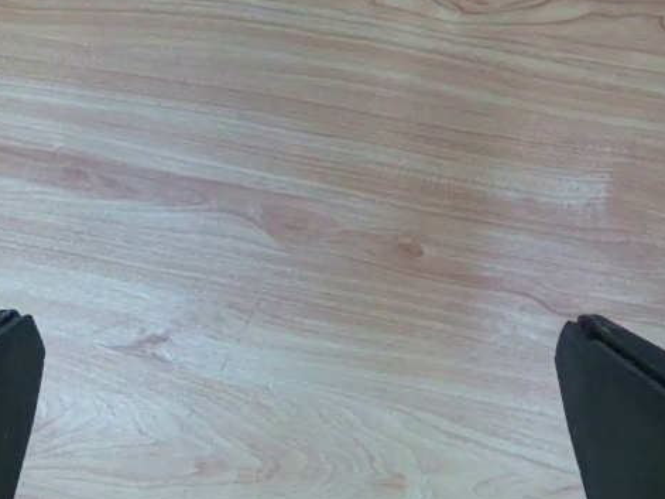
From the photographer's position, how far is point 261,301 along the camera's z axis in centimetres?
35.6

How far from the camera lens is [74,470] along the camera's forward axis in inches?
14.54

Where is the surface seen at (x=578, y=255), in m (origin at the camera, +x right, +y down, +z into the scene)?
(0.091, 0.002, 0.342)

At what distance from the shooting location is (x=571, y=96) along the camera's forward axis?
33.8 cm

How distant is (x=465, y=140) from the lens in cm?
34.3

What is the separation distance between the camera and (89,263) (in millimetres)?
361

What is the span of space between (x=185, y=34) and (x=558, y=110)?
14.5 centimetres

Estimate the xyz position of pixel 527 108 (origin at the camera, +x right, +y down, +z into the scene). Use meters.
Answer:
(0.072, -0.053, 0.340)

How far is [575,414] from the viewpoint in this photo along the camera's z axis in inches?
5.60

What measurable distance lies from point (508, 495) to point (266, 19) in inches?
8.03

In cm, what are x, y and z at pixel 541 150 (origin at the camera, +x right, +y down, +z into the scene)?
(7.7, -3.7, 34.0)

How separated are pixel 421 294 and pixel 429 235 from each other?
23 mm

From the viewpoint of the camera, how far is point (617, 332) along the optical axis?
0.128 meters

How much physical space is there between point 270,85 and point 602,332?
238 millimetres

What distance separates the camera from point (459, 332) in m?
0.349

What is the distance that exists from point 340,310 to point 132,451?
0.337ft

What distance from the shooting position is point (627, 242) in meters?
0.340

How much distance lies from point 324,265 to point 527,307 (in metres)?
0.078
